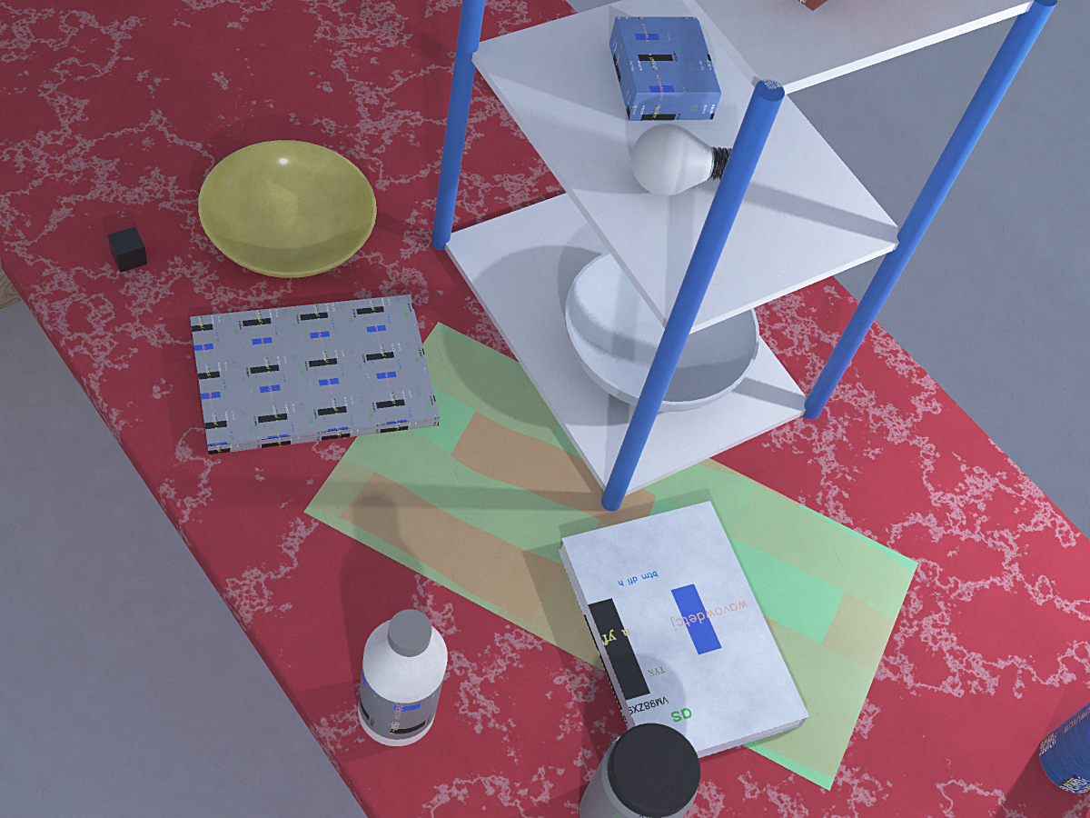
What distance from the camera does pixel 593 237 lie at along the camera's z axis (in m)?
1.39

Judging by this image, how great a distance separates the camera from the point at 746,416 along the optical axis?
129.7 centimetres

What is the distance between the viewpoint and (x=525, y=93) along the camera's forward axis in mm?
1137

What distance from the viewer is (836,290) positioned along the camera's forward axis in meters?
1.41

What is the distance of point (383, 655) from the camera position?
3.274 ft

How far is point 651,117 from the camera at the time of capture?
1138 mm

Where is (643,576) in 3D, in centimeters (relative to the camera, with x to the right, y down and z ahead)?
(8.1, 13.8, 117.9)

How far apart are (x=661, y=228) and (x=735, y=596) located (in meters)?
0.32

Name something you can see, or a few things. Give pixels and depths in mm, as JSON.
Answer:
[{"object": "block", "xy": [127, 249], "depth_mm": 1276}, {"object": "bottle", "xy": [401, 679], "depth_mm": 999}]

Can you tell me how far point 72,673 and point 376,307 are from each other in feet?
3.32

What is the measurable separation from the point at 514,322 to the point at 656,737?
45.4 centimetres

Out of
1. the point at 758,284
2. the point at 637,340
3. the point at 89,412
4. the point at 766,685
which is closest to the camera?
the point at 758,284

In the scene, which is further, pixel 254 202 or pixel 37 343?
pixel 37 343

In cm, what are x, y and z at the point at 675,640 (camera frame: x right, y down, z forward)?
(10.5, 18.7, 115.2)

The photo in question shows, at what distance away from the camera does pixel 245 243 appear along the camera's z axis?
1325 mm

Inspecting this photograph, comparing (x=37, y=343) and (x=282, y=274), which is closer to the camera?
(x=282, y=274)

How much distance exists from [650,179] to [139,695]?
4.253ft

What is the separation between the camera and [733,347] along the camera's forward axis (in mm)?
1307
